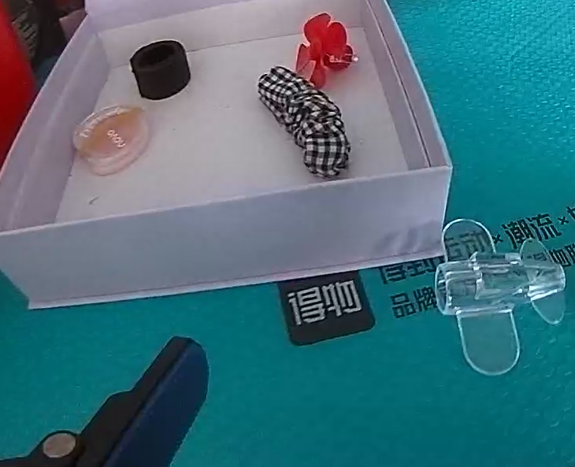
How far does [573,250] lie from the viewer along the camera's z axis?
20.8cm

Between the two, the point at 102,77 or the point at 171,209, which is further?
the point at 102,77

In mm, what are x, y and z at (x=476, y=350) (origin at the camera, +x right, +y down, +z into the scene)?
(77, 50, 185)

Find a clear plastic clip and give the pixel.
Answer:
[495, 294]

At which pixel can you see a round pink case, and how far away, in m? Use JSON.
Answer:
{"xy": [113, 142], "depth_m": 0.287}

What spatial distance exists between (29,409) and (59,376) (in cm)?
2.4

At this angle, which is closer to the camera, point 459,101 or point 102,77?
point 459,101

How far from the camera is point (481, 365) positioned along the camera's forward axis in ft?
0.59

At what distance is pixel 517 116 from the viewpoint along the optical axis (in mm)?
269

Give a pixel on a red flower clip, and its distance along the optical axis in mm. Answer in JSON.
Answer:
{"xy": [328, 47], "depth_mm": 291}

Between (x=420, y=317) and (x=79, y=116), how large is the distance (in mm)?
260

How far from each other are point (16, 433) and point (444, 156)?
236 millimetres

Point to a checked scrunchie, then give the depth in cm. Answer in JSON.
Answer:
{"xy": [306, 130], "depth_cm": 24.4}

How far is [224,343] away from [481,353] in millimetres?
111

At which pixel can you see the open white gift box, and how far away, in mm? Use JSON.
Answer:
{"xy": [239, 239], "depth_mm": 202}

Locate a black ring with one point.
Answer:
(161, 71)

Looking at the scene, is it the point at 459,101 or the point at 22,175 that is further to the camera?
the point at 459,101

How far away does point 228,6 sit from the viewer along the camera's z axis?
33.3cm

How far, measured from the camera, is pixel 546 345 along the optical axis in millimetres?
182

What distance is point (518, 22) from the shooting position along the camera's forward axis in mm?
327

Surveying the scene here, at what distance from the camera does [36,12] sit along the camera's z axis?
1.182 ft

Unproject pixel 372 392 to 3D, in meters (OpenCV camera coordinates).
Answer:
(0.032, 0.065, 0.186)

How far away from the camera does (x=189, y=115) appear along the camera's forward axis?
0.31 m
